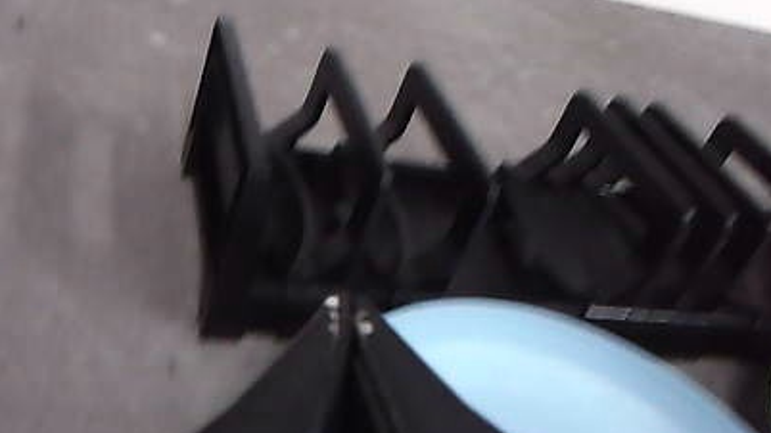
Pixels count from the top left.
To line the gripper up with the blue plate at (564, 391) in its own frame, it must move 0.148 m down.
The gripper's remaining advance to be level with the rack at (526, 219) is 0.291 m.
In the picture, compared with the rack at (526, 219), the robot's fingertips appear lower.
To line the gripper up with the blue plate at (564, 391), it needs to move 0.090 m to the right.
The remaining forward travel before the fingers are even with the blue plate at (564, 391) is 0.190 m.
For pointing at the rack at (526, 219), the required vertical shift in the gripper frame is down.
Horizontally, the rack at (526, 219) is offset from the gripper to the right.
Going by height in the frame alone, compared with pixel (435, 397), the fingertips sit higher.
